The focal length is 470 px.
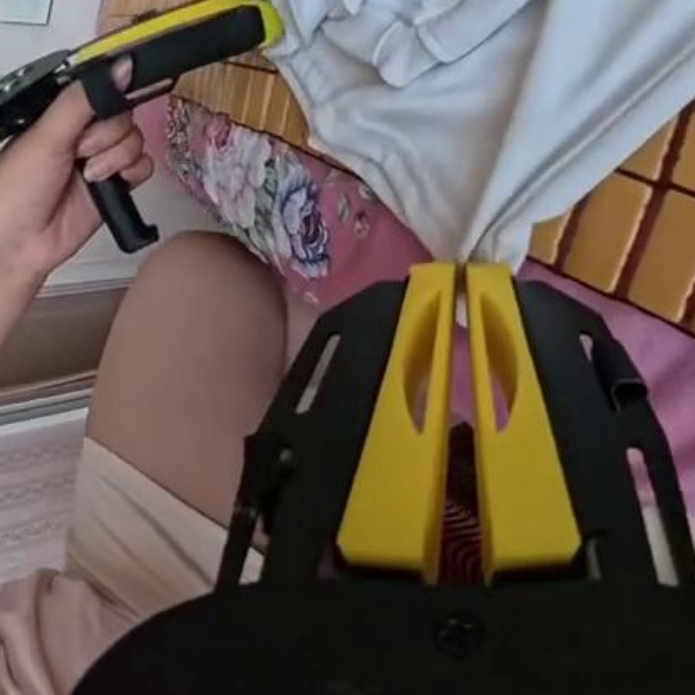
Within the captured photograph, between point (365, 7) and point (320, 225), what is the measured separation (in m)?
0.127

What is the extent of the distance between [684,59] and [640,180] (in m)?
0.042

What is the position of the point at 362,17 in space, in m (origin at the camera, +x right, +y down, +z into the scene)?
(0.000, -0.142, 0.174)

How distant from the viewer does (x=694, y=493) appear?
0.133 m

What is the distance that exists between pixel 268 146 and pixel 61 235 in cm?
14.6

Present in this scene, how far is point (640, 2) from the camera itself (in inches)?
3.76

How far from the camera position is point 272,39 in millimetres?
218

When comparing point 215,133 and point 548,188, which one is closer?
point 548,188

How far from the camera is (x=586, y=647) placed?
4.4cm

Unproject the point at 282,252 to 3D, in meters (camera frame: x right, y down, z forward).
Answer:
(-0.045, -0.063, 0.315)

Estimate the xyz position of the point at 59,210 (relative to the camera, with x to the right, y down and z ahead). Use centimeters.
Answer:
(-17.7, -7.2, 25.3)

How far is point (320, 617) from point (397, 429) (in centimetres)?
3.4

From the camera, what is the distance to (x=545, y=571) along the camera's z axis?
59 mm

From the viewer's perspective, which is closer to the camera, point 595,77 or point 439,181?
point 595,77

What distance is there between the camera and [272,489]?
0.251ft

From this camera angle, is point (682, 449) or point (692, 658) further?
point (682, 449)

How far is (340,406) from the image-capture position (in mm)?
84

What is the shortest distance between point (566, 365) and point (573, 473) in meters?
0.023

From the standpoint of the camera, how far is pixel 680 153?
11.0 centimetres

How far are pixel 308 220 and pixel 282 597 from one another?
246 mm

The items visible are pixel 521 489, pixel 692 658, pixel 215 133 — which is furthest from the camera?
pixel 215 133

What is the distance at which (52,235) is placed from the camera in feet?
0.846

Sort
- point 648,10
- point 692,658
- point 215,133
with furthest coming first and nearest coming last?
1. point 215,133
2. point 648,10
3. point 692,658
